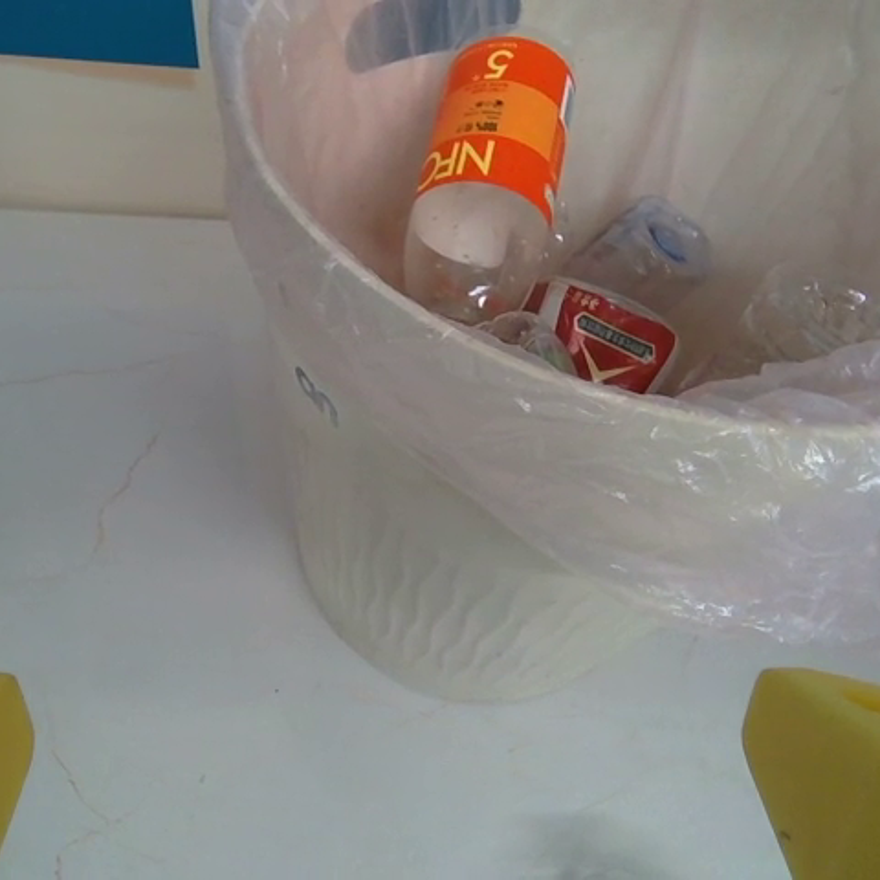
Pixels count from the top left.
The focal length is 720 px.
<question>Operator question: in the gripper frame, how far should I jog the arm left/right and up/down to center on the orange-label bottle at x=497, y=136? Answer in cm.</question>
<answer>It's 4.4 centimeters to the right and 5.7 centimeters up.</answer>
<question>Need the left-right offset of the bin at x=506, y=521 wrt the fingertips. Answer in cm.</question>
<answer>Something like 3.0 centimeters to the right.</answer>
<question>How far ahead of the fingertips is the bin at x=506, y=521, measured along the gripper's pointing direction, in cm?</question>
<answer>8.4 centimeters.</answer>
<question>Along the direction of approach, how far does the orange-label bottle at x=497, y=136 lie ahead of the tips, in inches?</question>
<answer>Around 9.2 inches forward.</answer>
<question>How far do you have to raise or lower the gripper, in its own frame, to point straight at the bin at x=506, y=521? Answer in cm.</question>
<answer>In the end effector's frame, the vertical correction needed to align with the bin at x=506, y=521 is 2.4 centimeters down.</answer>
